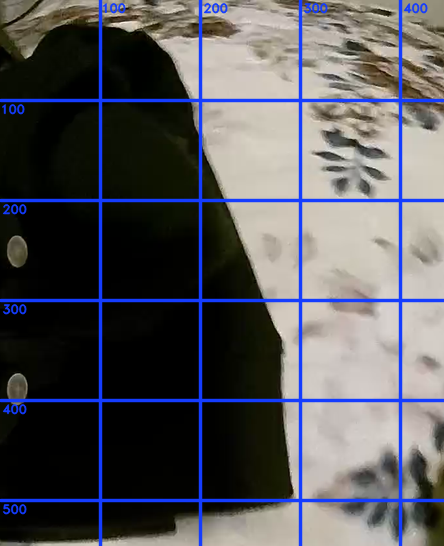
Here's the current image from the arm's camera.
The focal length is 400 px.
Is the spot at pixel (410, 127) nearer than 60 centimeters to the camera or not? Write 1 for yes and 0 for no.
1
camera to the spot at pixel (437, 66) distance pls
47.5 centimeters
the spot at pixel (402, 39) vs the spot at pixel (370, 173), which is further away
the spot at pixel (402, 39)
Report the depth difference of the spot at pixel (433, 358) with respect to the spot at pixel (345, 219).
-5.9 centimeters
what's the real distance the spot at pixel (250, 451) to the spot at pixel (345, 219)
15.0 centimeters
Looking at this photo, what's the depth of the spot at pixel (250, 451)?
13.6 centimeters
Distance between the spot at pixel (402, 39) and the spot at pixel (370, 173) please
48.0 centimeters
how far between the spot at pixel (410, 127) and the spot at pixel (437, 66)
27.8 centimeters
